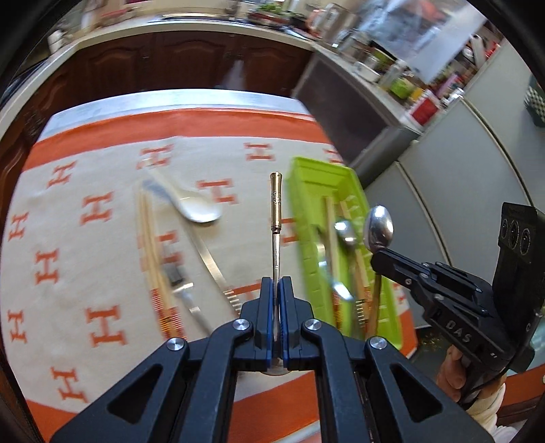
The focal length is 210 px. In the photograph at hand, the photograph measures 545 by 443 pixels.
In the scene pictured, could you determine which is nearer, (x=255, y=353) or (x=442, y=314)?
(x=255, y=353)

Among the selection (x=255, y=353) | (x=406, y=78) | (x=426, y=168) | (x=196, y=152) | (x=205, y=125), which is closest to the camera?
(x=255, y=353)

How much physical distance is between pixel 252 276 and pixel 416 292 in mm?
176

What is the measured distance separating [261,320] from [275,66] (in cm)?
110.7

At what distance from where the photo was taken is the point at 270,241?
27.2cm

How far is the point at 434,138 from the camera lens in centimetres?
43.1

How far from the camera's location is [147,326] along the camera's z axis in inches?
6.89

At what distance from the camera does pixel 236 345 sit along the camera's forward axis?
71mm

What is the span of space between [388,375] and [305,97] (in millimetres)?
1093

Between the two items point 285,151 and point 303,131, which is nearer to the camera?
point 285,151

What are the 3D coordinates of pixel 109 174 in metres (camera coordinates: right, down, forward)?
(-0.234, -0.082, 0.227)

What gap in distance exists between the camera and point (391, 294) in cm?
24.7

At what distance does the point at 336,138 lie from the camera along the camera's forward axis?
77.2 cm

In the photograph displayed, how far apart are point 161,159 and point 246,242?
0.586 feet

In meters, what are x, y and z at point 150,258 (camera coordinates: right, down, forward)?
(-0.138, 0.030, 0.208)

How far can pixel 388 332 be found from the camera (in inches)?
9.35

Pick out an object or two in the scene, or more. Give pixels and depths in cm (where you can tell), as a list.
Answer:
- counter [191,99]: 36.1 cm
- gold-handled spoon [275,204]

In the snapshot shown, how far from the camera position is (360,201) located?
0.317m
